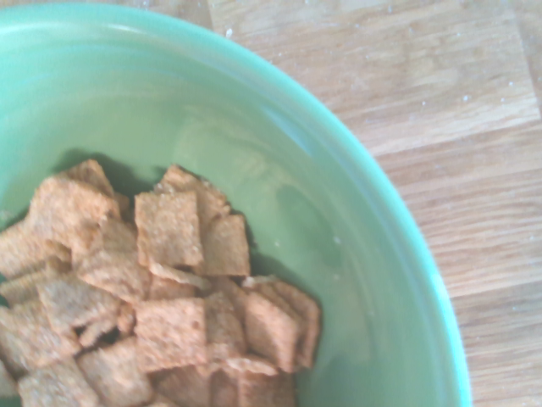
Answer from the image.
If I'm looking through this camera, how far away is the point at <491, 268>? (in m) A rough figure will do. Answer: 0.16m
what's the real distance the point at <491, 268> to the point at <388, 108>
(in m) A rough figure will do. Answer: 0.06m
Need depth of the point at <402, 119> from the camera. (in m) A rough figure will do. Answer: 0.17m
